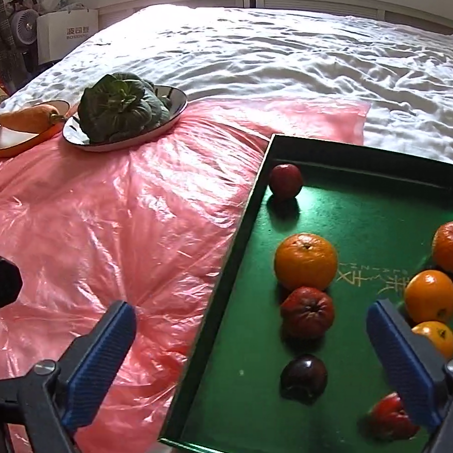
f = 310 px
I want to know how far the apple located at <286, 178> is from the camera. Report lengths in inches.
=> about 11.0 in
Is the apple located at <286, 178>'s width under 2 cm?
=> nope
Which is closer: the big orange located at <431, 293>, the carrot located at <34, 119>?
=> the big orange
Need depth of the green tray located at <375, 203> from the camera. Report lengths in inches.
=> about 11.3 in
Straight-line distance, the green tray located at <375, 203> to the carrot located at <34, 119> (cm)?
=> about 51.2 cm
